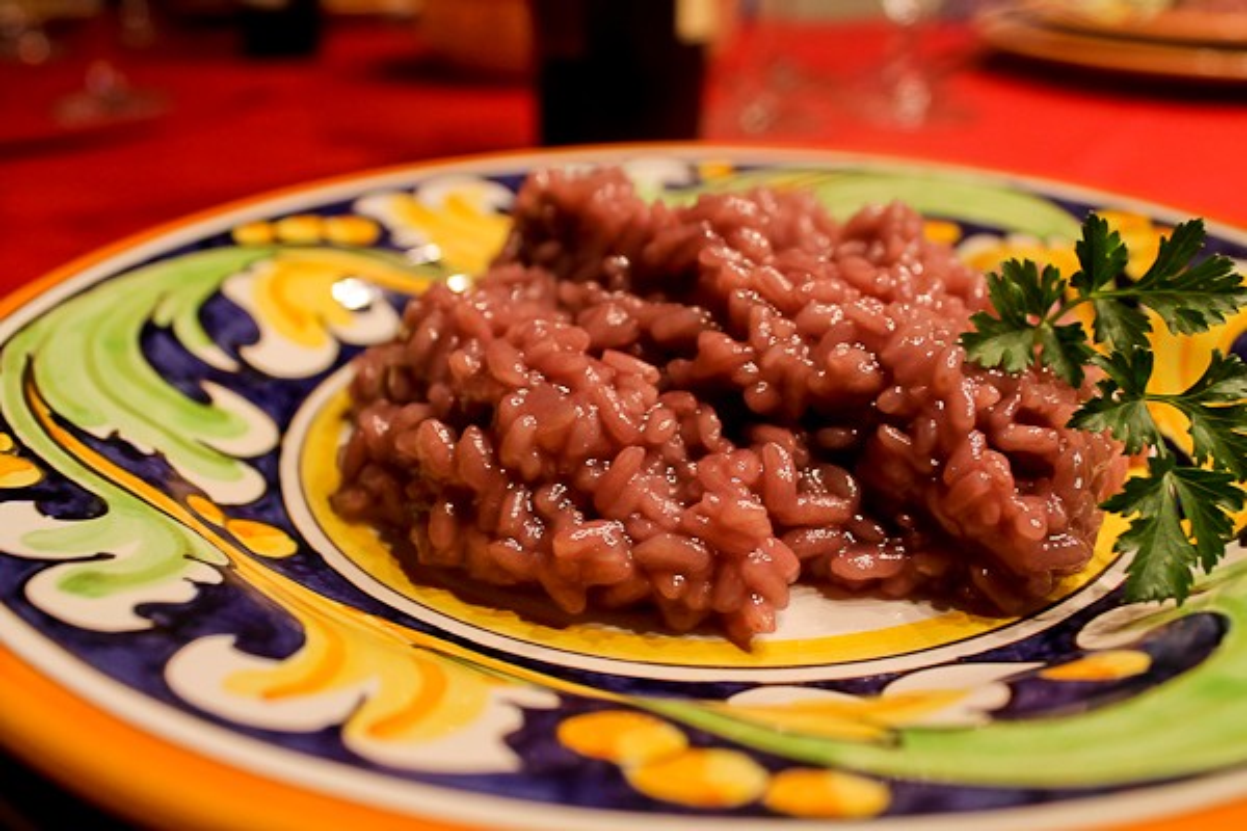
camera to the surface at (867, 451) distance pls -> 13.3 inches
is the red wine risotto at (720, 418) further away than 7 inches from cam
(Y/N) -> Y
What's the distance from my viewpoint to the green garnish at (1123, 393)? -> 12.9 inches
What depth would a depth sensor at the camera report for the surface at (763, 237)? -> 14.2 inches
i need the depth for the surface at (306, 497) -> 14.6 inches
